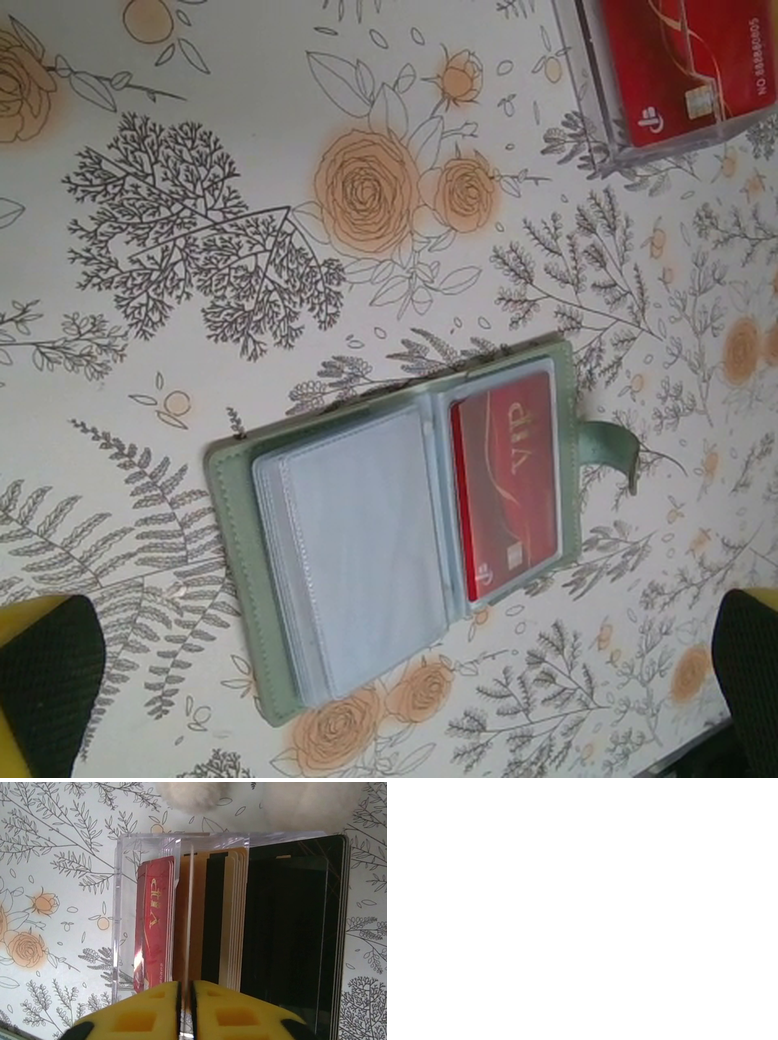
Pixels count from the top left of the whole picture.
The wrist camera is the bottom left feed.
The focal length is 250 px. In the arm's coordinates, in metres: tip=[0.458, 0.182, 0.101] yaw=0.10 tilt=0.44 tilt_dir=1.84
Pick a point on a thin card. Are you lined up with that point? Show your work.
Thin card: at (185, 904)
Where the gripper would land: (190, 967)
Error right in the image ≈ -0.002 m
Error up in the image ≈ 0.031 m
Image right, in the arm's axes = (cos(yaw), sin(yaw)) = (cos(0.10), sin(0.10)) = (0.995, 0.100)
Image up, in the arm's axes = (-sin(yaw), cos(yaw)) = (-0.100, 0.995)
Move = error right × image right + error up × image up = -0.002 × (0.995, 0.100) + 0.031 × (-0.100, 0.995) = (-0.005, 0.031) m
New position = tip + move = (0.458, 0.182) + (-0.005, 0.031) = (0.453, 0.213) m
Distance to move = √((-0.005)² + 0.031²) = 0.031 m
Lined up (within 0.02 m)? 0.031 ≥ 0.02, so no
